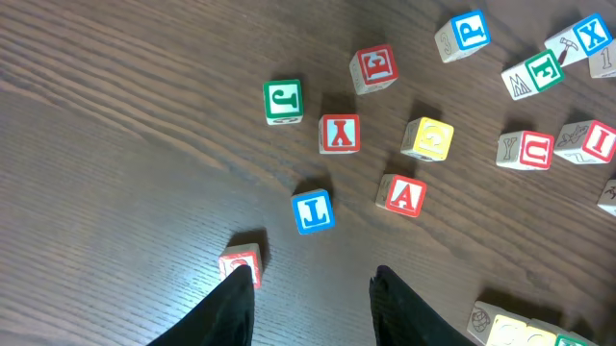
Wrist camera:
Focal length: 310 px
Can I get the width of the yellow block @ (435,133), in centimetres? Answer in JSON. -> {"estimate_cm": 2.9}
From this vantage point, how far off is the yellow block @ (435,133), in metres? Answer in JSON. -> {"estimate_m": 0.261}
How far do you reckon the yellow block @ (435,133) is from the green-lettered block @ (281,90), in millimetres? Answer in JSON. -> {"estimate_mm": 132}
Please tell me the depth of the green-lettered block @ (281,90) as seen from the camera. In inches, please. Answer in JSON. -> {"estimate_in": 9.9}
